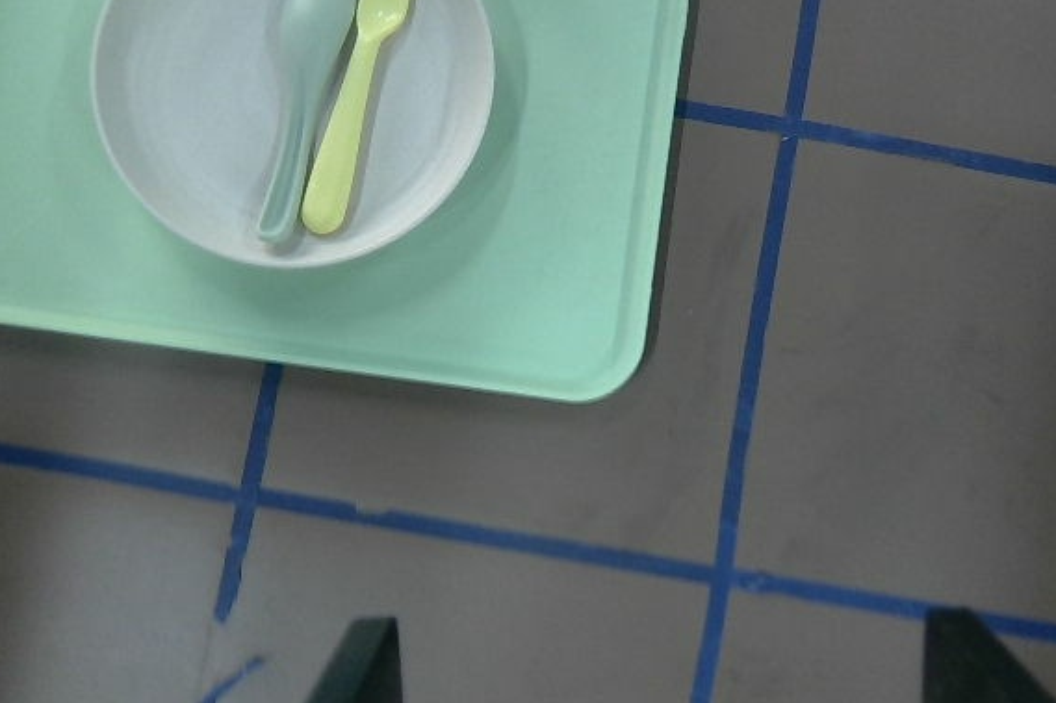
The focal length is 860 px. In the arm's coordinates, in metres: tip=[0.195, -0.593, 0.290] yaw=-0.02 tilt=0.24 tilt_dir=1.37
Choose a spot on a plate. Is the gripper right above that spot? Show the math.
Plate: pixel (186, 75)
Spot straight below the gripper: (598, 508)
Error right in the image ≈ -0.210 m
Error up in the image ≈ 0.226 m
Image right, in the arm's axes = (cos(yaw), sin(yaw)) = (cos(-0.02), sin(-0.02)) = (1.000, -0.020)
Image up, in the arm's axes = (-sin(yaw), cos(yaw)) = (0.020, 1.000)
Move = error right × image right + error up × image up = -0.210 × (1.000, -0.020) + 0.226 × (0.020, 1.000) = (-0.205, 0.230) m
New position = tip + move = (0.195, -0.593) + (-0.205, 0.230) = (-0.010, -0.363) m
Distance to move = √((-0.205)² + 0.230²) = 0.308 m
Lined up (within 0.02 m)? 0.308 ≥ 0.02, so no
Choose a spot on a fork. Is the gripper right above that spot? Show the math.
Fork: pixel (385, 4)
Spot straight below the gripper: (598, 508)
Error right in the image ≈ -0.106 m
Error up in the image ≈ 0.261 m
Image right, in the arm's axes = (cos(yaw), sin(yaw)) = (cos(-0.02), sin(-0.02)) = (1.000, -0.020)
Image up, in the arm's axes = (-sin(yaw), cos(yaw)) = (0.020, 1.000)
Move = error right × image right + error up × image up = -0.106 × (1.000, -0.020) + 0.261 × (0.020, 1.000) = (-0.101, 0.263) m
New position = tip + move = (0.195, -0.593) + (-0.101, 0.263) = (0.094, -0.330) m
Distance to move = √((-0.101)² + 0.263²) = 0.282 m
Lined up (within 0.02 m)? 0.282 ≥ 0.02, so no
